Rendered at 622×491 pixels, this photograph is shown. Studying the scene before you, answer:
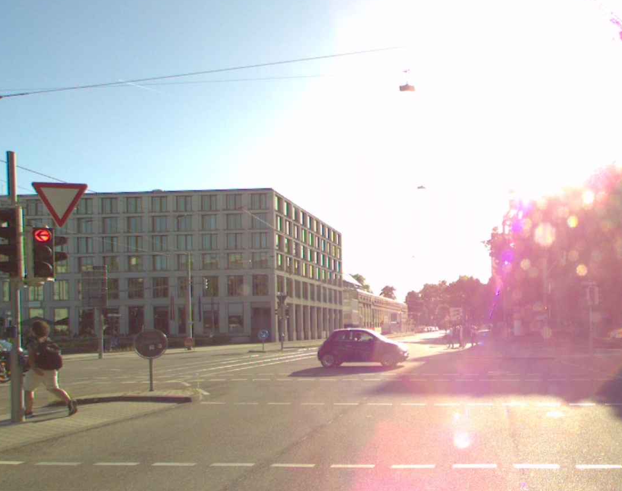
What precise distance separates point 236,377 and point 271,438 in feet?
36.4

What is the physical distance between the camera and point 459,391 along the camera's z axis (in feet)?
41.6

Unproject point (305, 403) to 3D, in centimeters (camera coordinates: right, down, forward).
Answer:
(-8, 321, 1172)

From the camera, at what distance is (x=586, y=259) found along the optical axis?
3806 cm

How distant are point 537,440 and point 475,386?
7.23 meters

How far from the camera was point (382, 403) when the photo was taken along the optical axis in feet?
36.8

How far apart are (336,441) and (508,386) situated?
24.3 ft

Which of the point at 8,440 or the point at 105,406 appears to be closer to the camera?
the point at 8,440

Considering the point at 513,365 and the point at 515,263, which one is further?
the point at 515,263

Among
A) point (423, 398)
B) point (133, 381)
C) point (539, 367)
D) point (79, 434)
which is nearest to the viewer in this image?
point (79, 434)

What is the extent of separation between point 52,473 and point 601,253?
39580 mm

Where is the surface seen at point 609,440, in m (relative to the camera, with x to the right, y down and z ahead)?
(3.99, 2.58, 6.52)

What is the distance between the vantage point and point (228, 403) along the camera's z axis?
12.4 meters

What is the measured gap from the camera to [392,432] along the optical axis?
802cm

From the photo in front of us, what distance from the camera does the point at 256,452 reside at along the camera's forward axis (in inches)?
284

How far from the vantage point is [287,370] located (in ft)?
69.4

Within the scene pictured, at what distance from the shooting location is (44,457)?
7813 millimetres

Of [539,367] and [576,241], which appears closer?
[539,367]

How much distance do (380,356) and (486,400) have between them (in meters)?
10.4

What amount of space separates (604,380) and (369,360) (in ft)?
31.7

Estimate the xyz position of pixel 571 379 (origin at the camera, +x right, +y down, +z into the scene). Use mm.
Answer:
(7386, 3723, 14371)

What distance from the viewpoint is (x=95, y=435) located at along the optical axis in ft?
30.1

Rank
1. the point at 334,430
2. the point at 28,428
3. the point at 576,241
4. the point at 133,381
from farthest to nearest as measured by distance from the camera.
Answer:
the point at 576,241, the point at 133,381, the point at 28,428, the point at 334,430
